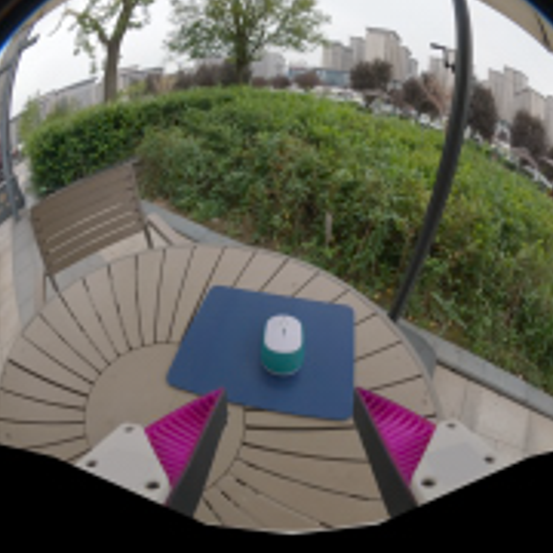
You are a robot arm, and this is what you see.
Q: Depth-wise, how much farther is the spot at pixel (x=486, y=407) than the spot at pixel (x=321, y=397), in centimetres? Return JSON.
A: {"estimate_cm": 63.9}
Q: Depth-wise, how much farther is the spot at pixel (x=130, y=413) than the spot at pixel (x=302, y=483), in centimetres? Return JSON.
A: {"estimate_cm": 5.2}
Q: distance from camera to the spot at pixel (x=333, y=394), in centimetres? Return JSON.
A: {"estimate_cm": 32.3}
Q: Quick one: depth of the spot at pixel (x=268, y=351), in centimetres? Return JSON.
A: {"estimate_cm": 34.1}
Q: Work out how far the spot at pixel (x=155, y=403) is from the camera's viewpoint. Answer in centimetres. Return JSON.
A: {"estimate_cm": 30.2}
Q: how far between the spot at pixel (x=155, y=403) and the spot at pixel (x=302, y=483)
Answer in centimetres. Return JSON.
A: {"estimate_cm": 21.2}
